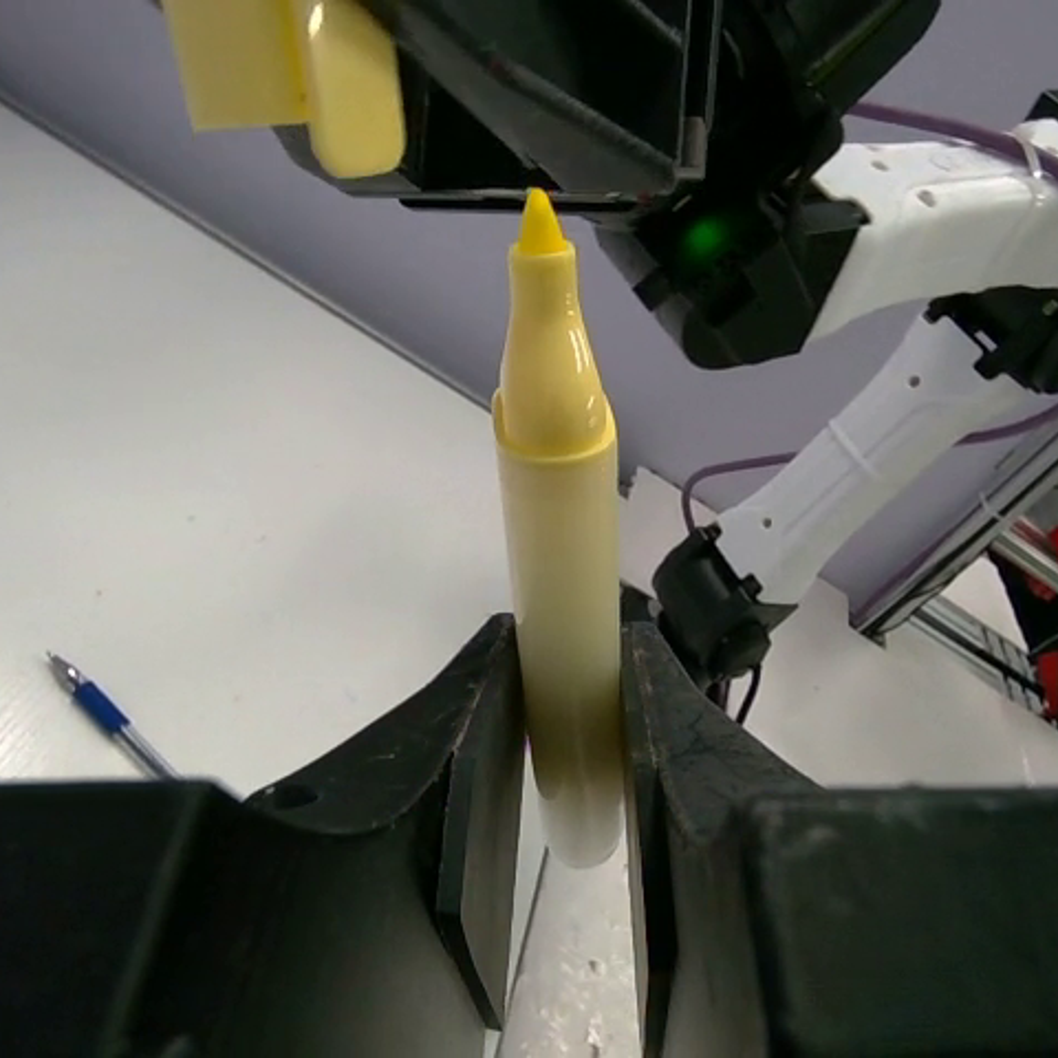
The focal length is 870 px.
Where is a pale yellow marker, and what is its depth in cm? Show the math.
Pixel: (556, 552)
Opposite edges: (506, 534), (618, 523)
Span in the image = sqrt((618 - 506)**2 + (534 - 523)**2) = 113 px
Real span ~ 1.5 cm
Depth = focal length * real span / span in the image = 870 * 1.5 / 113 = 11.5 cm
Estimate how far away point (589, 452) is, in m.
0.105
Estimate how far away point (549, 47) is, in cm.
11.1
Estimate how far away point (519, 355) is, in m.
0.100
